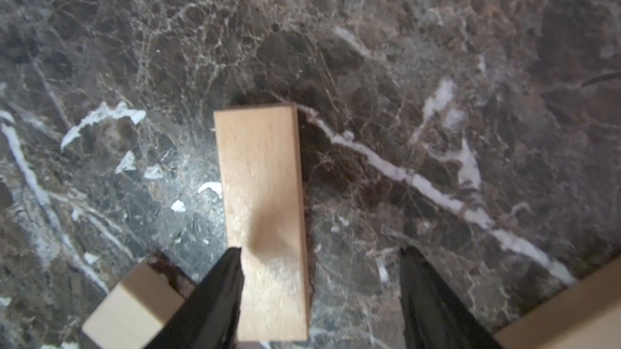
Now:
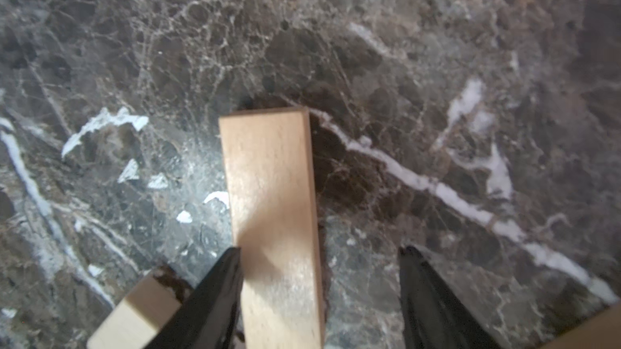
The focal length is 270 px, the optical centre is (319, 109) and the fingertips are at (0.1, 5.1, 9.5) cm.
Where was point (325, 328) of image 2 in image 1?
[310, 311]
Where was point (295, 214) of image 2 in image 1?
[284, 202]
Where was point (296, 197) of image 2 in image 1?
[285, 186]
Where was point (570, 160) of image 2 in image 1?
[531, 153]
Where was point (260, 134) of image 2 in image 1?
[252, 128]
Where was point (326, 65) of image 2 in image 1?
[312, 64]
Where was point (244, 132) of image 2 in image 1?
[237, 126]
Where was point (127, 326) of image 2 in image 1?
[122, 308]
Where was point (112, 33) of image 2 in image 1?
[112, 32]
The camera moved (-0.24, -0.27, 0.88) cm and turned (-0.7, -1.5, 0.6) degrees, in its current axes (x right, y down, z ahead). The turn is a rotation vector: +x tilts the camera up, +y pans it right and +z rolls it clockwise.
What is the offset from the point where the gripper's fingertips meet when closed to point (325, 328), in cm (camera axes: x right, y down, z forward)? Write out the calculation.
In image 1: (310, 311)
Lens distortion: small
Corrected for the turn = (310, 311) rotated by (0.7, 1.5, -0.6) degrees = (319, 306)
Parallax in y = 306 - 328 = -22 px
Pixels from centre = 306 - 109 = 197 px
Depth = (focal length · move down - pixels from centre · move ahead) / parallax = (270 · (-0.27) - 197 · 0.88) / (-22) = (-72.9 - 173.36) / (-22) = -246.26 / (-22) = 11.2 cm
Right of the camera ≈ 0.2 cm
Down from the camera ≈ 8.5 cm
From the fingertips = (right, down, depth) - fingertips = (0.2, 8.5, 11.2) - (0.1, 5.1, 9.5) = (0.1, 3.4, 1.7) cm
Between the fingers? no
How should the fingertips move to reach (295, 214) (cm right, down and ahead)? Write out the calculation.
In image 1: (284, 202)
Lens distortion: small, but non-square pixels can throw off triangulation
Estimated depth ≈ 9.1 cm
Right of the camera ≈ -0.8 cm
Down from the camera ≈ 3.3 cm
From the fingertips = (right, down, depth) - fingertips = (-0.8, 3.3, 9.1) - (0.1, 5.1, 9.5) = (-0.9, -1.8, -0.4) cm
Between the fingers? maybe
